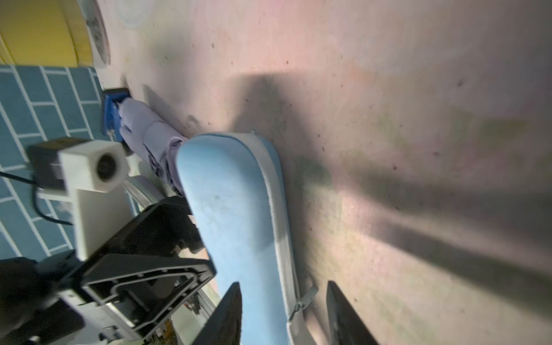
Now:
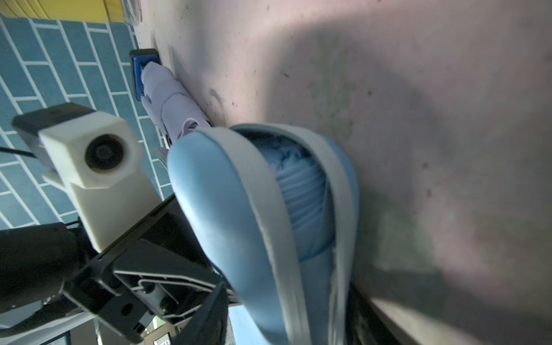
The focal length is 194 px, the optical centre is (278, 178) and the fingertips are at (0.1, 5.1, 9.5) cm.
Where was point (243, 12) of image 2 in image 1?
[215, 64]
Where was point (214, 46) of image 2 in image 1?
[192, 84]
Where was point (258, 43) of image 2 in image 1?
[227, 83]
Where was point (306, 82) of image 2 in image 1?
[259, 102]
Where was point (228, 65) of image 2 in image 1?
[205, 97]
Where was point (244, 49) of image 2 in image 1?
[217, 86]
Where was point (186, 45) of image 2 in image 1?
[164, 84]
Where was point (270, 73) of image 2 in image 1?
[237, 100]
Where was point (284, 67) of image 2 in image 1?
[245, 96]
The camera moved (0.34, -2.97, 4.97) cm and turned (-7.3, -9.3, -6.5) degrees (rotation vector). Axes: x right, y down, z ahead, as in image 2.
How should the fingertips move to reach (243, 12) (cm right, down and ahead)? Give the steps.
Same point in image 1: (215, 64)
Lens distortion: small, but non-square pixels can throw off triangulation
Depth by eye ≈ 10.1 cm
Right of the camera ≈ -1.8 cm
Down from the camera ≈ -8.1 cm
Offset = (right, down, depth) − fingertips = (-1.8, -8.1, 10.1) − (0.1, 5.1, 9.5) = (-1.9, -13.2, 0.6) cm
Is that point where the fingertips would close? no
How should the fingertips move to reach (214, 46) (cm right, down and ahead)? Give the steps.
Same point in image 1: (192, 84)
Lens distortion: small
With the camera's turn undone = (192, 84) rotated by (7.3, 9.3, 6.5) degrees = (235, 50)
Disparity in x = 235 − 214 = 21 px
Pixels from centre = 235 − 278 = -43 px
Depth = (focal length × move right − pixels from centre × move ahead) / disparity = (194 × 0.34 − (-43) × 4.97) / 21 = (65.96 − (-213.71)) / 21 = 279.67 / 21 = 13.3 cm
Right of the camera ≈ -4.4 cm
Down from the camera ≈ -8.5 cm
Offset = (right, down, depth) − fingertips = (-4.4, -8.5, 13.3) − (0.1, 5.1, 9.5) = (-4.5, -13.6, 3.8) cm
Is that point where the fingertips would close? no
